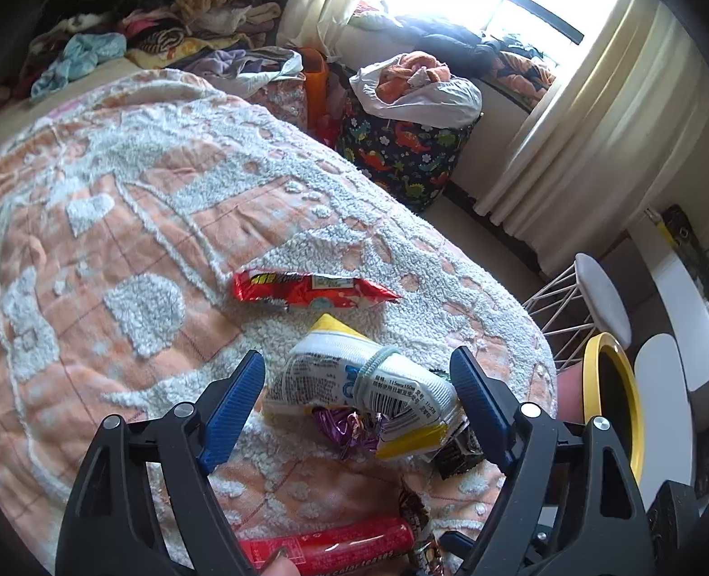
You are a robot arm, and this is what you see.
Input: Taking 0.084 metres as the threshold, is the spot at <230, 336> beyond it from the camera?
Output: Yep.
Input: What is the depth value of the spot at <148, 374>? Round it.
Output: 0.11 metres or so.
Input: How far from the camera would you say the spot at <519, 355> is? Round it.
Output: Roughly 0.23 metres from the viewpoint.
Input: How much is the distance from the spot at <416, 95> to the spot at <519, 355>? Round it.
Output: About 0.88 metres apart.
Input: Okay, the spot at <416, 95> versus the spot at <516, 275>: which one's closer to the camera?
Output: The spot at <416, 95> is the nearer one.
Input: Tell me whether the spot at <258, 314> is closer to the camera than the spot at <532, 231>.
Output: Yep.
